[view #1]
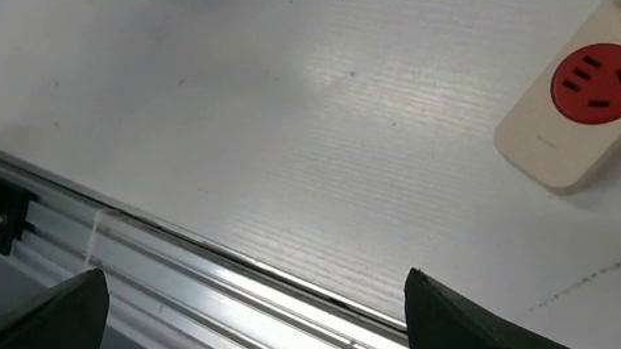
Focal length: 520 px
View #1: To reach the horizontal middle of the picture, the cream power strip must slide left.
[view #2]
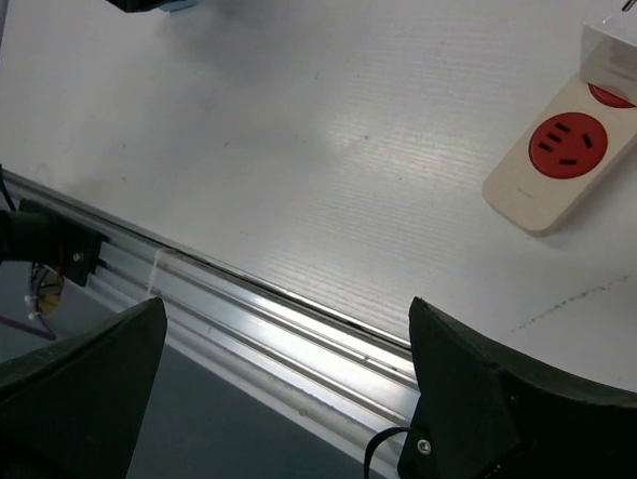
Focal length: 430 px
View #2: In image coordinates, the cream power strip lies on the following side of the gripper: right.
